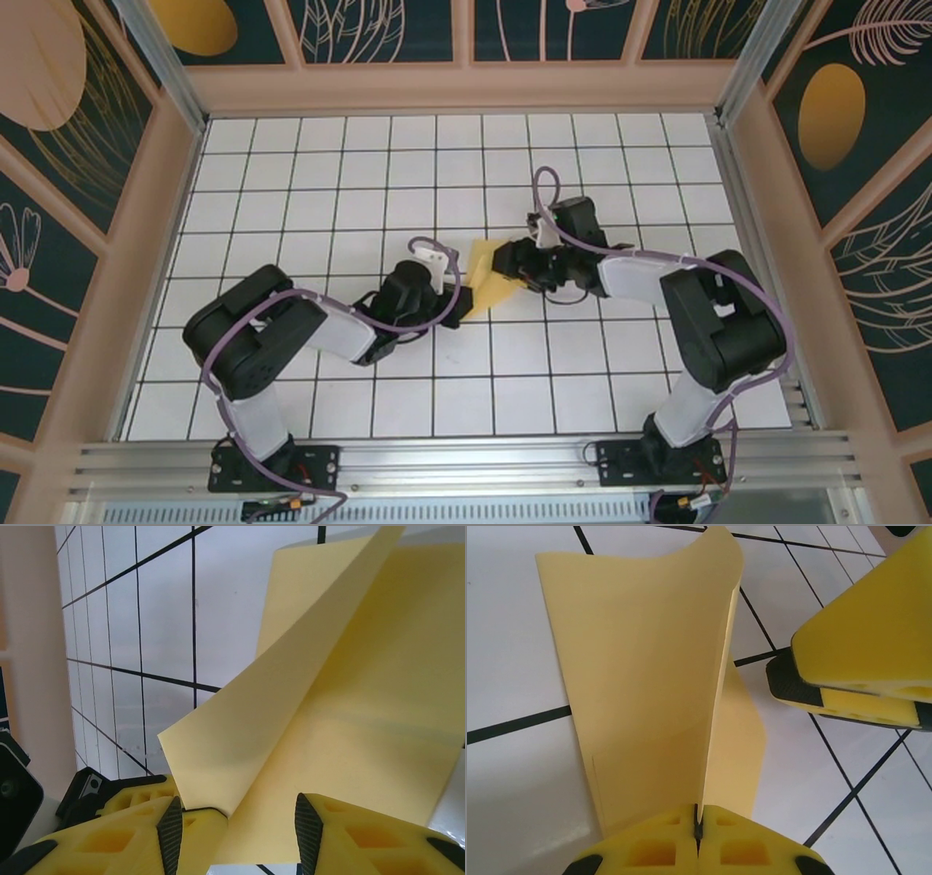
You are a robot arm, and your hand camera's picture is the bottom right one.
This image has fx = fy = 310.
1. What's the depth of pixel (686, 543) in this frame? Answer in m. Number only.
0.201
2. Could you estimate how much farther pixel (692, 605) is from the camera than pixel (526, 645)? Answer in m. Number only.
0.055
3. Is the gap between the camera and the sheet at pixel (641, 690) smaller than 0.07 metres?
Nope
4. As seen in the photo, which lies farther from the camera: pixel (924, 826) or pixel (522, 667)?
pixel (924, 826)
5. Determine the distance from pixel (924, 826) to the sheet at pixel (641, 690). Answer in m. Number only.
0.224
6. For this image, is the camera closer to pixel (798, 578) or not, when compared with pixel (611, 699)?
Nope
